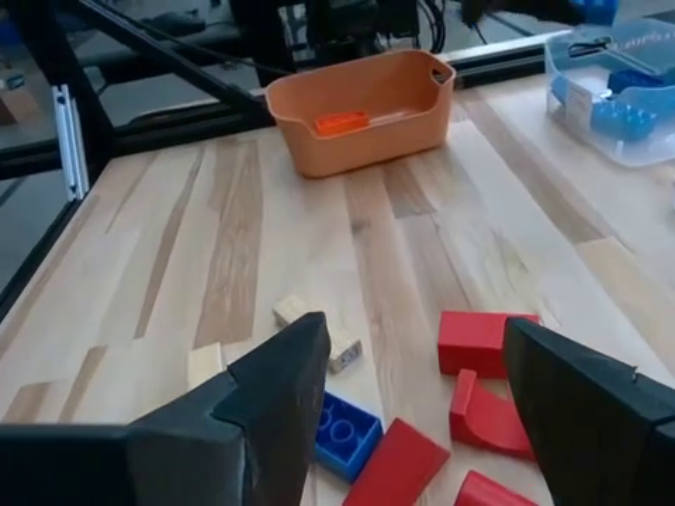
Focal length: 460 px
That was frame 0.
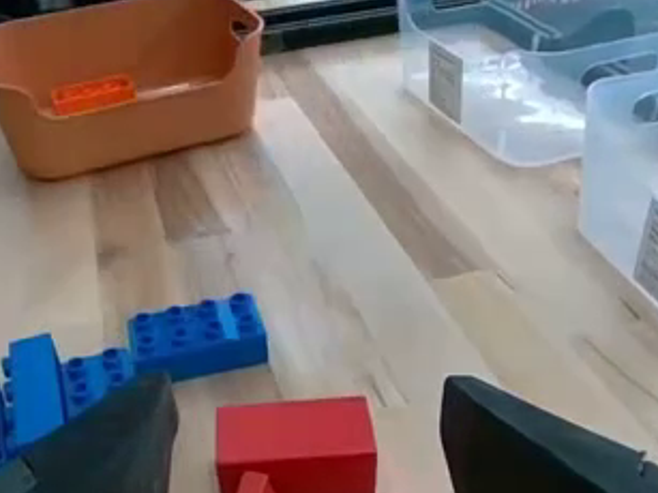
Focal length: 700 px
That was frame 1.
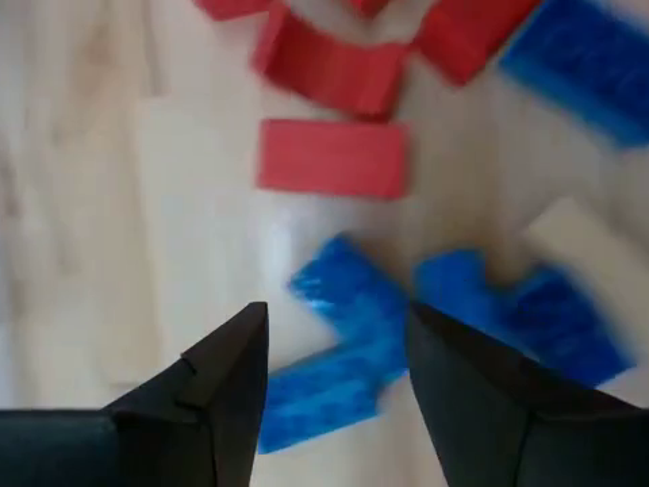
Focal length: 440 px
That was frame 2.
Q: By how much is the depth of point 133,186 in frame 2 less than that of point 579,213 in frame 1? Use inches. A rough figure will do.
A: 8 inches
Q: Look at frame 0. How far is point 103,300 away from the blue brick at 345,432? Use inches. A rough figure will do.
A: 11 inches
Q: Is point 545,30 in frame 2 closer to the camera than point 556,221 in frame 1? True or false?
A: true
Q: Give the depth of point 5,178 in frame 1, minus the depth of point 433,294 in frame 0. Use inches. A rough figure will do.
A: 6 inches
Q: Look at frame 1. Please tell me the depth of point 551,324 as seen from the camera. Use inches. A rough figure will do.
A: 14 inches
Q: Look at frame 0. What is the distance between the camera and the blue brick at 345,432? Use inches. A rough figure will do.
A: 10 inches
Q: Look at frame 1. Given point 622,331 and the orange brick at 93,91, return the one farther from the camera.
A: the orange brick at 93,91
